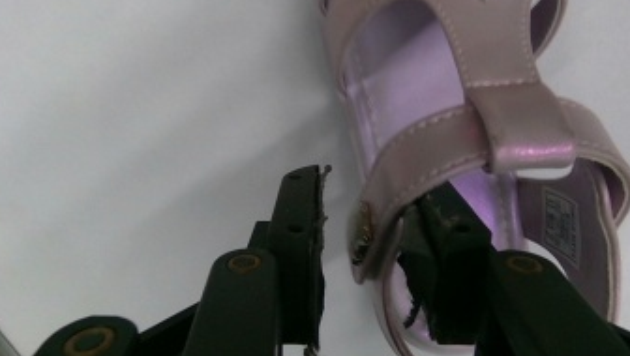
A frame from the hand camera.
The depth of the spot at pixel (49,265) is 163 millimeters.
The depth of the small printed label at (561,223) exceeds that of the spot at pixel (239,293) by 38 millimeters.
Looking at the spot at pixel (312,111) and the spot at pixel (462,148), the camera sits closer to the spot at pixel (462,148).
The camera depth at the spot at pixel (117,103) is 154 millimeters.
The spot at pixel (379,184) lies at roughly 88 millimeters from the camera.
Along the camera's viewing axis, the spot at pixel (92,300) is 163 millimeters out.
The spot at pixel (92,300) lies at a distance from the spot at pixel (239,293) of about 128 millimeters.
